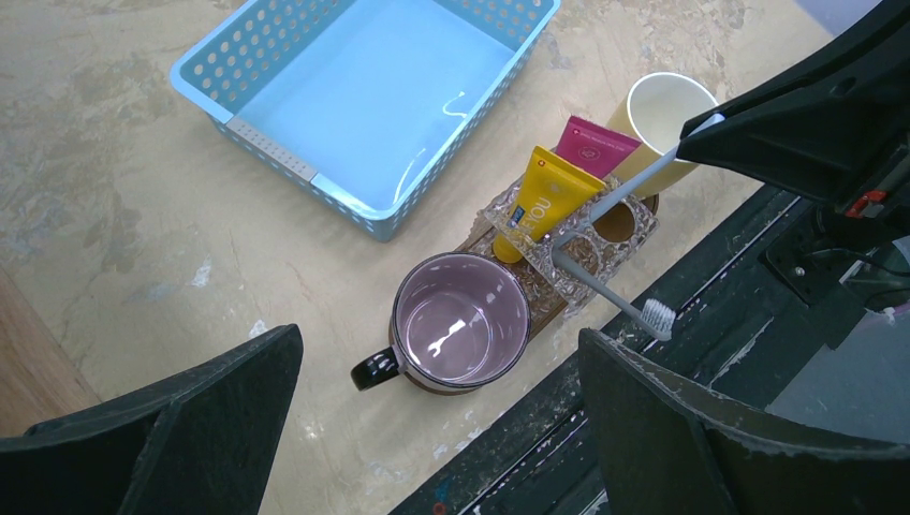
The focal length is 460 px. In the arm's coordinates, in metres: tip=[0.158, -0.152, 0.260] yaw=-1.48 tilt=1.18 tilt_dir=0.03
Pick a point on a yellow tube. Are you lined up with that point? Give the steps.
Yellow tube: pixel (557, 185)
Spot straight below the gripper: (416, 377)
Offset right in the picture ≈ 0.079 m
Offset up in the picture ≈ 0.109 m
Picture right, in the arm's axes = (cos(yaw), sin(yaw)) = (cos(-1.48), sin(-1.48)) = (0.091, -0.996)
Picture up, in the arm's axes = (-sin(yaw), cos(yaw)) = (0.996, 0.091)
Move = offset right × picture right + offset up × picture up = 0.079 × (0.091, -0.996) + 0.109 × (0.996, 0.091) = (0.116, -0.069) m
New position = tip + move = (0.158, -0.152) + (0.116, -0.069) = (0.274, -0.221) m
Length of the move = √(0.116² + (-0.069)²) = 0.135 m
Lined up (within 0.02 m)? 0.135 ≥ 0.02, so no
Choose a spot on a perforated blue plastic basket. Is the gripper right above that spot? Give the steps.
Perforated blue plastic basket: pixel (349, 86)
Spot straight below the gripper: (416, 377)
Offset right in the picture ≈ -0.073 m
Offset up in the picture ≈ 0.293 m
Picture right, in the arm's axes = (cos(yaw), sin(yaw)) = (cos(-1.48), sin(-1.48)) = (0.091, -0.996)
Picture up, in the arm's axes = (-sin(yaw), cos(yaw)) = (0.996, 0.091)
Move = offset right × picture right + offset up × picture up = -0.073 × (0.091, -0.996) + 0.293 × (0.996, 0.091) = (0.285, 0.099) m
New position = tip + move = (0.158, -0.152) + (0.285, 0.099) = (0.443, -0.053) m
Length of the move = √(0.285² + 0.099²) = 0.302 m
Lined up (within 0.02 m)? 0.302 ≥ 0.02, so no
